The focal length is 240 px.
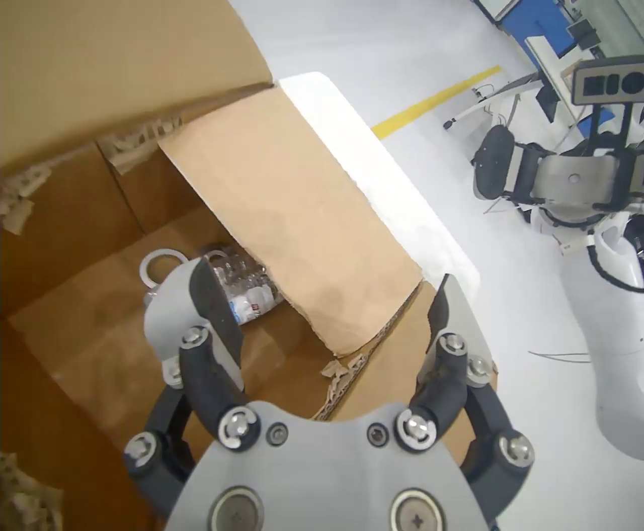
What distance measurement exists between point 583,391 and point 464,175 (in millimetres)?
2297

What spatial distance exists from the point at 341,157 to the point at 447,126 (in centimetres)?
205.2

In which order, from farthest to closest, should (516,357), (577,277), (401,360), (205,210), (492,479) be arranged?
(577,277) > (516,357) > (205,210) > (401,360) > (492,479)

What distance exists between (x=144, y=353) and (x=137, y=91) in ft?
0.79

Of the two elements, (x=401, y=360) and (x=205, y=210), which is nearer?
(x=401, y=360)

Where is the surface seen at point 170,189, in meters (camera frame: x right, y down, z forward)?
(-0.163, -0.079, 0.241)

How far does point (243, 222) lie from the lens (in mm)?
185

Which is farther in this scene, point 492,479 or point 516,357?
point 516,357

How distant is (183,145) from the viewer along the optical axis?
180 millimetres

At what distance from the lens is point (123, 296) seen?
24.9cm

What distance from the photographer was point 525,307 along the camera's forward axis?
1866mm

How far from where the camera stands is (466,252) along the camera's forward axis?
1.69 m

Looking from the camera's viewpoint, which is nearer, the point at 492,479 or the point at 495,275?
the point at 492,479

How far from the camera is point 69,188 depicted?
0.16 metres

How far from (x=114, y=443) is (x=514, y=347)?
2167 millimetres

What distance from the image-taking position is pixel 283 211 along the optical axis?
0.20 m

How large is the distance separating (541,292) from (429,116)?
1813 millimetres

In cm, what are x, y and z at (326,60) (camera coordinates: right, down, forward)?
(-1.6, -139.8, 157.8)

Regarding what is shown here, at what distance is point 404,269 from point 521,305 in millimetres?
2211

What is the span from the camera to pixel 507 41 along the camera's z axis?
4037 mm

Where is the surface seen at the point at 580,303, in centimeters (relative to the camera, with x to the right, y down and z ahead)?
(263.3, 40.5, 232.5)

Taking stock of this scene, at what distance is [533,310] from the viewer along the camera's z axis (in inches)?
75.33

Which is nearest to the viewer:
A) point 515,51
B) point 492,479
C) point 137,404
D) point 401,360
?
point 492,479
